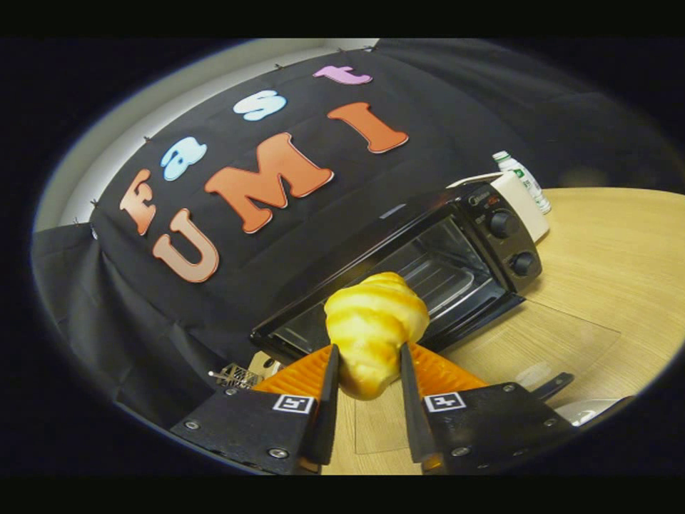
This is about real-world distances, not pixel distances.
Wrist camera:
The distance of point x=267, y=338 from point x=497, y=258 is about 271 millimetres.
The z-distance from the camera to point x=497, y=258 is 208 millimetres.
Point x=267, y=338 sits 237 millimetres from the camera.
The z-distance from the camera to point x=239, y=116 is 678 millimetres.
